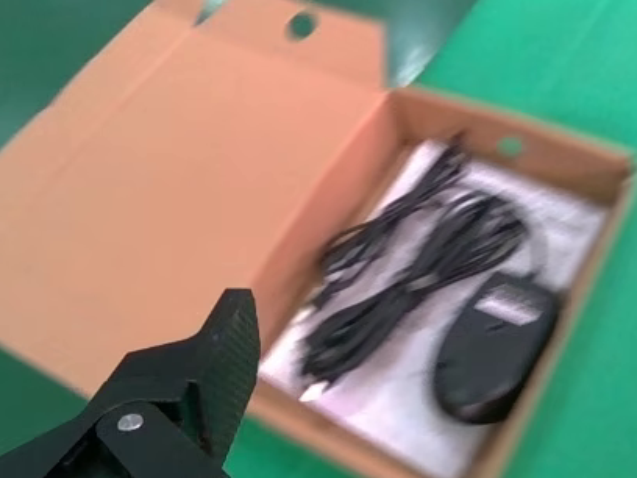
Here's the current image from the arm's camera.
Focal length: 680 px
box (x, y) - (583, 161)
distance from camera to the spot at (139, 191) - 0.498 m
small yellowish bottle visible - no
